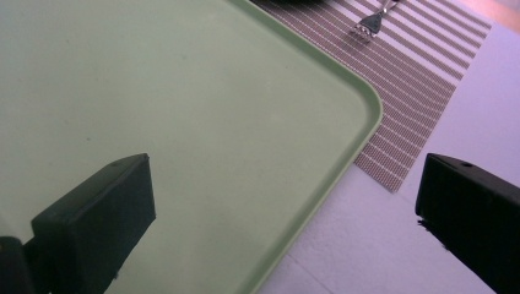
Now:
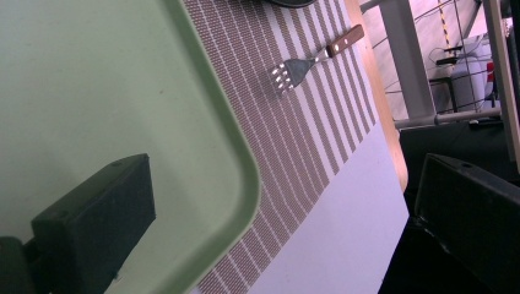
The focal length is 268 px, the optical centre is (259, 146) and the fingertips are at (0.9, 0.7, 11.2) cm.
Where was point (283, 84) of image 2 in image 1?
[365, 36]
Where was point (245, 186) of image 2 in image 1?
[366, 101]
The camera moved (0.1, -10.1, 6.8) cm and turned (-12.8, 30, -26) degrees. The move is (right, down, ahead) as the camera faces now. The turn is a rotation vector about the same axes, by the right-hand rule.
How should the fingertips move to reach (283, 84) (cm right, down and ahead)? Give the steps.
In image 1: (365, 36)
Lens distortion: small
With the camera's turn undone = (365, 36) rotated by (12.8, -30, 26) degrees = (277, 5)
Shift in y = 5 − 84 = -79 px
Pixels from centre = 5 − 146 = -141 px
Depth = (focal length × move down − pixels from centre × move ahead) ÷ shift = (268 × (-10.1) − (-141) × 6.8) ÷ (-79) = (-2706.8 − (-958.8)) ÷ (-79) = -1748 ÷ (-79) = 22.1 cm
Right of the camera = (x − centre x) × depth ÷ focal length = (283 − 259) × 22.1 ÷ 268 = 2.0 cm
Down from the camera = (y − centre y) × depth ÷ focal length = (84 − 146) × 22.1 ÷ 268 = -5.1 cm
From the fingertips = (right, down, depth) − fingertips = (2.0, -5.1, 22.1) − (0.9, 0.7, 11.2) = (1.1, -5.8, 10.9) cm
If I closed now, would that point be between the fingertips? no
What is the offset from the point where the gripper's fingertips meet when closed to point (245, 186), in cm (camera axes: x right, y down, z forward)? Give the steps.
In image 1: (366, 101)
Lens distortion: small
With the camera's turn undone = (366, 101) rotated by (12.8, -30, 26) degrees = (248, 63)
Shift in y = 63 − 186 = -123 px
Pixels from centre = 63 − 146 = -83 px
Depth = (focal length × move down − pixels from centre × move ahead) ÷ shift = (268 × (-10.1) − (-83) × 6.8) ÷ (-123) = (-2706.8 − (-564.4)) ÷ (-123) = -2142.4 ÷ (-123) = 17.4 cm
Right of the camera = (x − centre x) × depth ÷ focal length = (245 − 259) × 17.4 ÷ 268 = -0.9 cm
Down from the camera = (y − centre y) × depth ÷ focal length = (186 − 146) × 17.4 ÷ 268 = 2.6 cm
From the fingertips = (right, down, depth) − fingertips = (-0.9, 2.6, 17.4) − (0.9, 0.7, 11.2) = (-1.8, 1.9, 6.2) cm
If I closed now, would that point be between the fingertips? no
